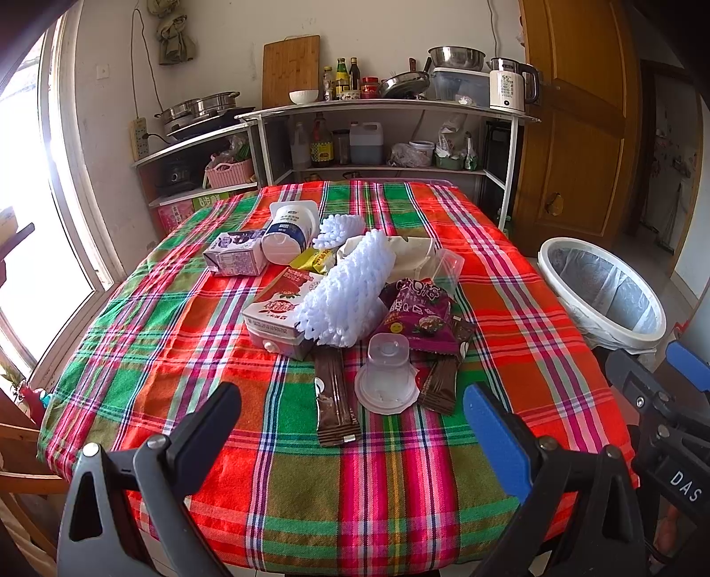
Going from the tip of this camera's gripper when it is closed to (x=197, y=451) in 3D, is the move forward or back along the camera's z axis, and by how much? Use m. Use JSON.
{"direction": "back", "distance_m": 0.065}

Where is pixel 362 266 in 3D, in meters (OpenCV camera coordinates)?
(0.008, -0.028, 0.194)

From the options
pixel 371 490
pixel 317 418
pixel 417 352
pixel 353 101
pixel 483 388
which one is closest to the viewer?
pixel 483 388

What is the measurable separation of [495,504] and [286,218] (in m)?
0.32

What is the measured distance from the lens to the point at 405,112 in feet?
3.67

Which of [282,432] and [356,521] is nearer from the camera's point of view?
[356,521]

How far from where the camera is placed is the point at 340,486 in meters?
0.13

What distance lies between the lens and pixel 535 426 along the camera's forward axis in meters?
0.14

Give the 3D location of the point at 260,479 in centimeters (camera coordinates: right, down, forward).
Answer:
(-5.4, 10.4, 13.2)

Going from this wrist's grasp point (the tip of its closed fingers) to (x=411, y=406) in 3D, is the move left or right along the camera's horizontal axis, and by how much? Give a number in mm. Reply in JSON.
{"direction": "right", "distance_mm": 40}

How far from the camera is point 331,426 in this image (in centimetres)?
15.3

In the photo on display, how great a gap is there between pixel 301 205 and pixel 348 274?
0.17 meters

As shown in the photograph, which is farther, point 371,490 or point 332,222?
point 332,222

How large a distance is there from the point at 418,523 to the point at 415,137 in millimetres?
1502

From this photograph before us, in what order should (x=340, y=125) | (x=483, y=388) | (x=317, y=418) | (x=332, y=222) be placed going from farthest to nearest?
(x=340, y=125)
(x=332, y=222)
(x=317, y=418)
(x=483, y=388)

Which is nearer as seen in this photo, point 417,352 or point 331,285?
point 331,285

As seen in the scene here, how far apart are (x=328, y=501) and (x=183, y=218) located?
147.2 cm

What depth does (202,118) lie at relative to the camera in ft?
2.79

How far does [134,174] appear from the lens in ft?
3.01

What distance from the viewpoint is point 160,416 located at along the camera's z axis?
0.16m

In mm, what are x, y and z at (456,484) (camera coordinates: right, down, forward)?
(61, 103, 124)

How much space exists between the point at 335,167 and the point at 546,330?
123.5 centimetres

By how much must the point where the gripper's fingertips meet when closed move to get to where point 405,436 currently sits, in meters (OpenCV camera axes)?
(0.034, 0.047, 0.022)

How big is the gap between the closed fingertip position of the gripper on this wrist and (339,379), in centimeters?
5.1

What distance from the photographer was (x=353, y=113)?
1102 millimetres

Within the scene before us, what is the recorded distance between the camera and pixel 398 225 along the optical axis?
1.240ft

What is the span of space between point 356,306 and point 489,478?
0.14m
